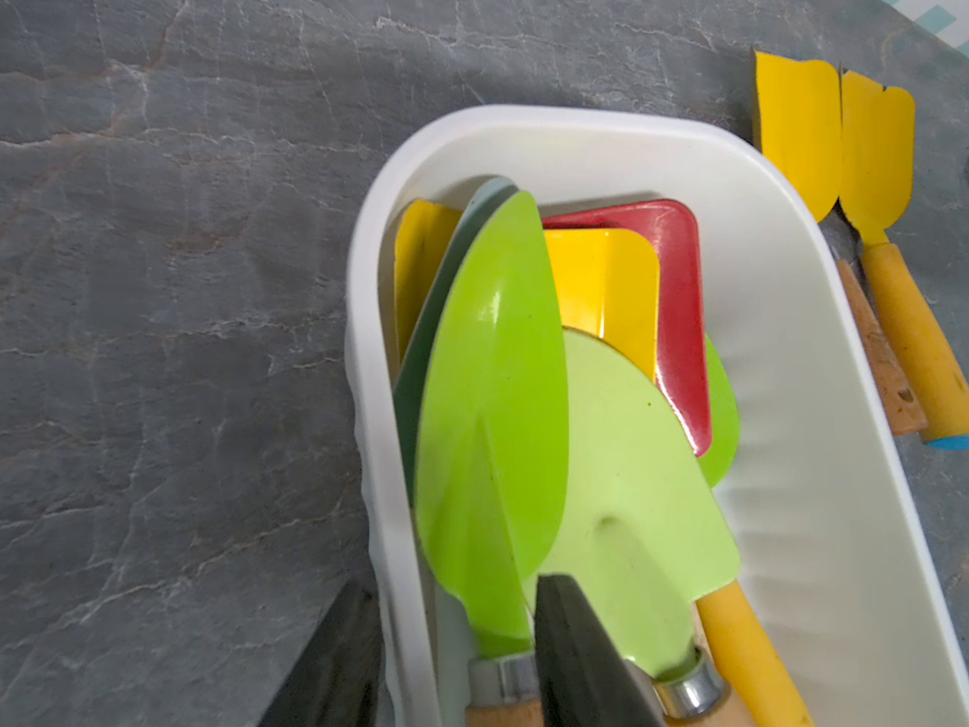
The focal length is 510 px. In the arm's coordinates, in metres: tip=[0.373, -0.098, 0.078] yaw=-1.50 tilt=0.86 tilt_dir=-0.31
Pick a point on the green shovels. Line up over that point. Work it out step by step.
Green shovels: pixel (493, 391)
Spot straight below the gripper: (439, 609)
Gap right in the image ~ 0.022 m
Gap up in the image ~ 0.045 m
Image right, in the arm's axes = (cos(yaw), sin(yaw)) = (cos(-1.50), sin(-1.50)) = (0.071, -0.997)
Image up, in the arm's axes = (-sin(yaw), cos(yaw)) = (0.997, 0.071)
Move = gap right * image right + gap up * image up = 0.022 * (0.071, -0.997) + 0.045 * (0.997, 0.071) = (0.046, -0.019) m
Target = tip + move = (0.373, -0.098) + (0.046, -0.019) = (0.419, -0.117) m
Distance to move = sqrt(0.046**2 + (-0.019)**2) = 0.050 m
Lined up already (within 0.02 m)? 0.050 >= 0.02, so no
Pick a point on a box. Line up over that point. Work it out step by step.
Box: pixel (823, 431)
Spot straight below the gripper: (439, 609)
Gap right in the image ~ 0.156 m
Gap up in the image ~ 0.040 m
Image right, in the arm's axes = (cos(yaw), sin(yaw)) = (cos(-1.50), sin(-1.50)) = (0.071, -0.997)
Image up, in the arm's axes = (-sin(yaw), cos(yaw)) = (0.997, 0.071)
Move = gap right * image right + gap up * image up = 0.156 * (0.071, -0.997) + 0.040 * (0.997, 0.071) = (0.051, -0.153) m
Target = tip + move = (0.373, -0.098) + (0.051, -0.153) = (0.424, -0.251) m
Distance to move = sqrt(0.051**2 + (-0.153)**2) = 0.161 m
Lined up already (within 0.02 m)? 0.161 >= 0.02, so no
